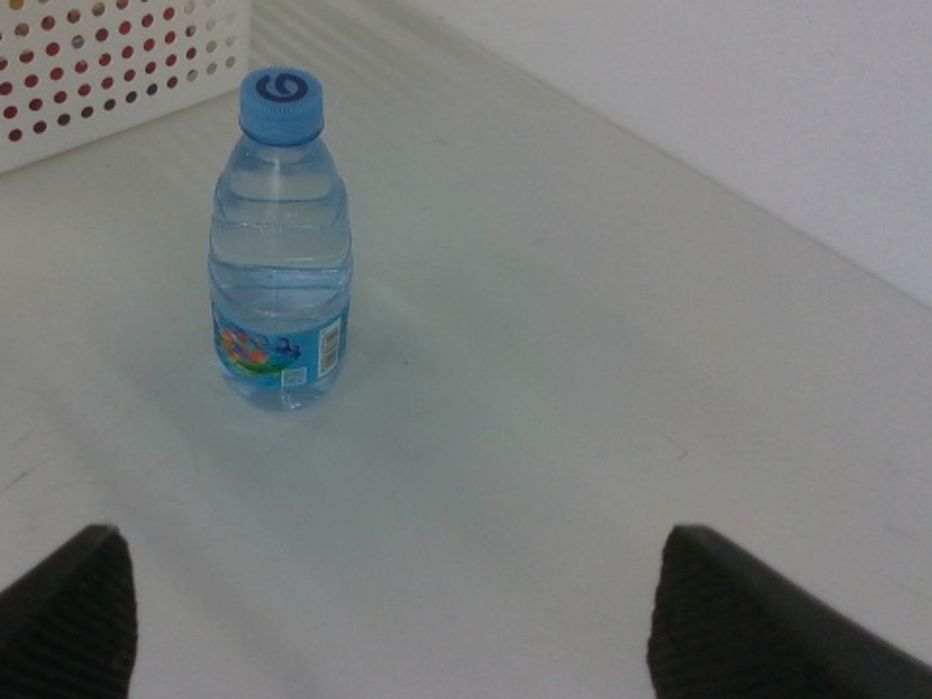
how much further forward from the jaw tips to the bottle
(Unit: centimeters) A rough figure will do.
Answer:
25
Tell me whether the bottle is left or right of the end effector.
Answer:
left
